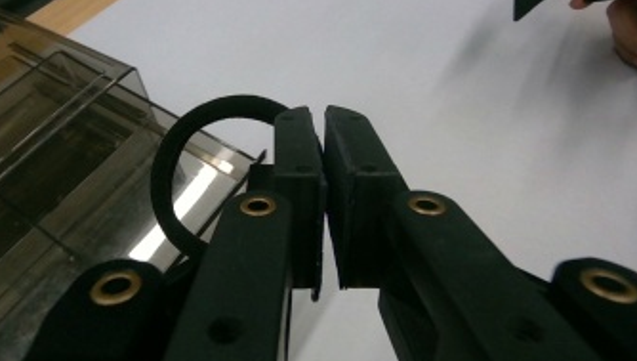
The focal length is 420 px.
Of pixel (571, 140) and pixel (550, 41), nearest the camera position is pixel (571, 140).
Pixel (294, 178) sits 8.3 cm from the camera.
As far as I can tell, pixel (590, 48) is 35.8 cm from the camera.
The distance between the lens and pixel (515, 63) is 35.0 cm.
